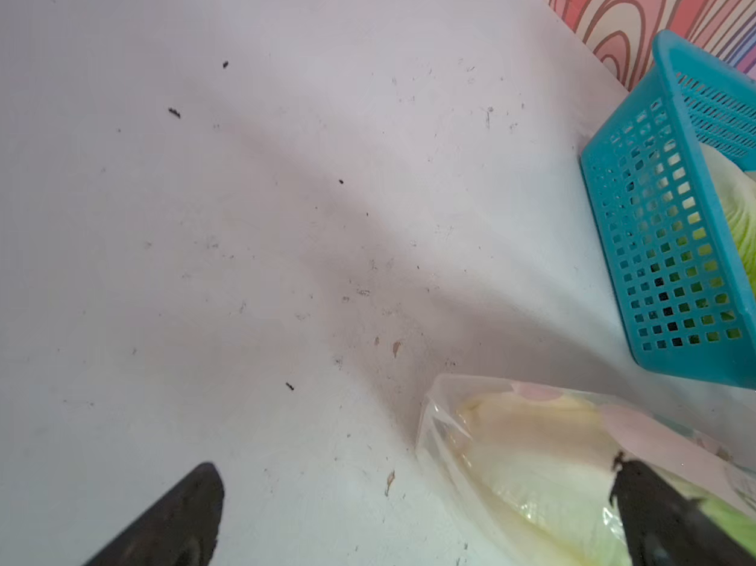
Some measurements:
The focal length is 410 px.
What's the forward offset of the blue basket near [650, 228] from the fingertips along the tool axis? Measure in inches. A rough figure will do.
9
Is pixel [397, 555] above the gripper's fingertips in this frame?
no
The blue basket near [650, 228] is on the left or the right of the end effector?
right
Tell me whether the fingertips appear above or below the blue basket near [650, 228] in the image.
below
